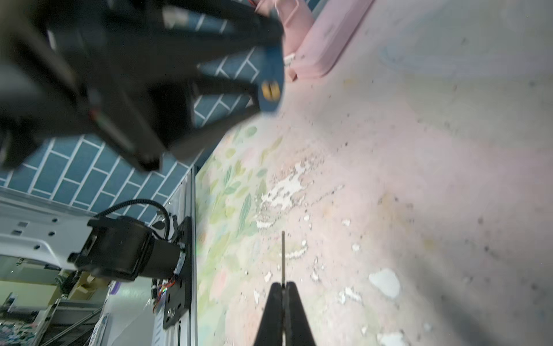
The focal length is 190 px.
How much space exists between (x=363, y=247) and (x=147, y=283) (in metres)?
0.541

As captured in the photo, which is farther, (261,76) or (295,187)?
(295,187)

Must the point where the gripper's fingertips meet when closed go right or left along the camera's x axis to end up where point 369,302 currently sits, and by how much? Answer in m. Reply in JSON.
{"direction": "right", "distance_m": 0.067}

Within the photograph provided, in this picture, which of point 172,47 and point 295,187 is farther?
point 295,187

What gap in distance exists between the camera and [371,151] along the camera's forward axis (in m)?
0.197

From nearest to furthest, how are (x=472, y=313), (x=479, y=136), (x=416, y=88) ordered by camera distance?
(x=472, y=313), (x=479, y=136), (x=416, y=88)

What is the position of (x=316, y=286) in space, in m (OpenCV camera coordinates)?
(0.032, 0.091, 0.180)

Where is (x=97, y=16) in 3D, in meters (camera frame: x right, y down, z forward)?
(-0.060, -0.050, 0.064)

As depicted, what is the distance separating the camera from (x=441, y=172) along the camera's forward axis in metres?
0.149

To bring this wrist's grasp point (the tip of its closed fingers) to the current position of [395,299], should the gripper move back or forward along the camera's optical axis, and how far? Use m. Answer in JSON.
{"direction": "forward", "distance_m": 0.042}

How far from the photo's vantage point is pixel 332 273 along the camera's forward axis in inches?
6.87

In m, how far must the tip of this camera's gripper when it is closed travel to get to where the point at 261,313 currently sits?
0.144

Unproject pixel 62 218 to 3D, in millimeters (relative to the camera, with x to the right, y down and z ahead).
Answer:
(-308, 48, 274)

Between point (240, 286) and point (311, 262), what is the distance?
0.370 feet

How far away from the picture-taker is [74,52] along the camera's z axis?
66mm

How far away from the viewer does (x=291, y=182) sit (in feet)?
0.861

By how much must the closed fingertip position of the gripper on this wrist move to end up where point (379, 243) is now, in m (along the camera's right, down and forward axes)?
(0.081, -0.003, 0.064)

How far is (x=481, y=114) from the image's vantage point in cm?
14.6

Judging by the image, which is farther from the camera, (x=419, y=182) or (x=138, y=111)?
(x=419, y=182)

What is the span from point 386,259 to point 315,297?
0.071m

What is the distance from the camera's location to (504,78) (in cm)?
14.6

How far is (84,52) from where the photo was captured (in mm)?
67

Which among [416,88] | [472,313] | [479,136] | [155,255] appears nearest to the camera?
[472,313]

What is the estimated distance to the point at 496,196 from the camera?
0.123 meters

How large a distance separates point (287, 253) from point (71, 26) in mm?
211

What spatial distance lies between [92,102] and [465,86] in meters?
0.250
